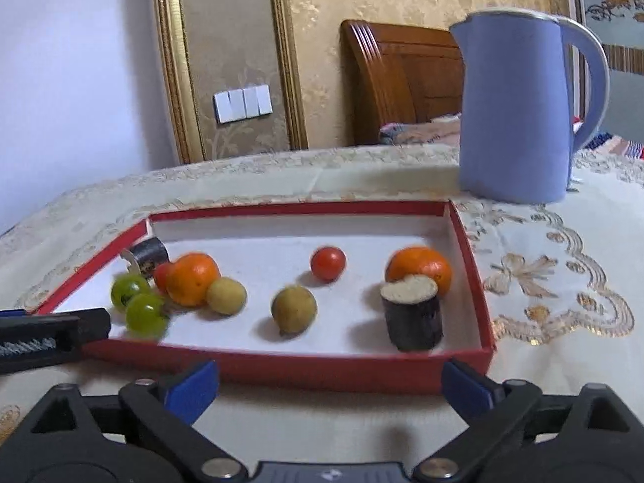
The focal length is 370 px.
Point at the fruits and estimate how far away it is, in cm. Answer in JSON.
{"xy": [294, 309], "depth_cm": 22.4}
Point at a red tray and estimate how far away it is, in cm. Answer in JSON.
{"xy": [341, 372], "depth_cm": 17.6}
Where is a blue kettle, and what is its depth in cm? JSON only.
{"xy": [515, 105], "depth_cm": 35.2}
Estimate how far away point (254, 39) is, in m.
0.94
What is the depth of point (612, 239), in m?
0.30
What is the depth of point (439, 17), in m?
1.34
